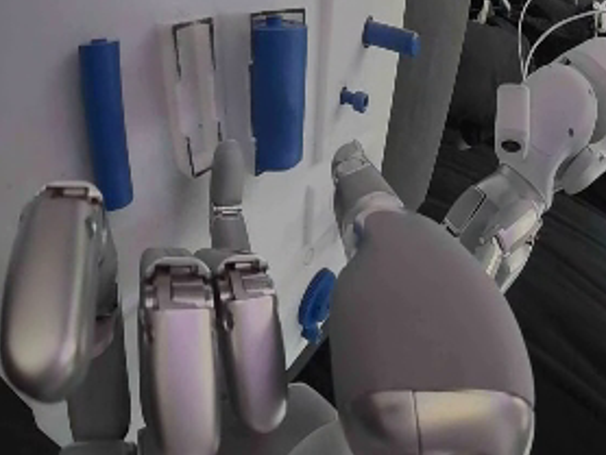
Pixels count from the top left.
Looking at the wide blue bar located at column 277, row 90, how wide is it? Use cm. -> around 2.5 cm
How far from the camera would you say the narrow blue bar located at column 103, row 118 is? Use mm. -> around 87 mm
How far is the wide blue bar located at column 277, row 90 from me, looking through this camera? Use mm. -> around 129 mm
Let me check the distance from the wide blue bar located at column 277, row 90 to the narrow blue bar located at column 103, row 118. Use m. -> around 0.075 m
